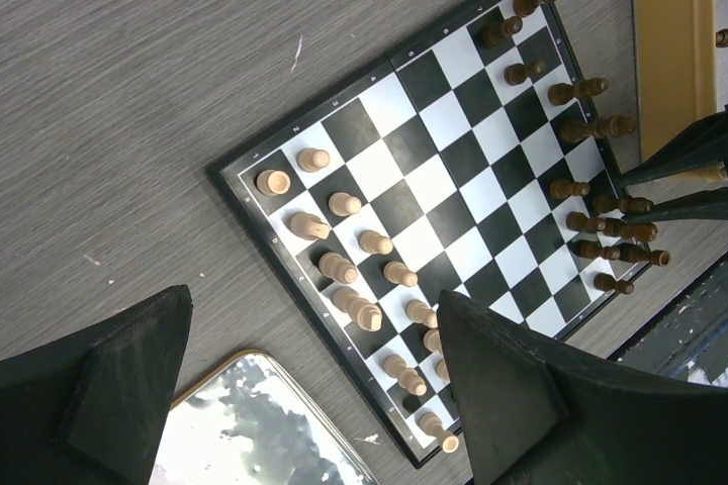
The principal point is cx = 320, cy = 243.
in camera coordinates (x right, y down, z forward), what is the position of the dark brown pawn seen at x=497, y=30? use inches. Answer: 4.8, -5.8, 11.8
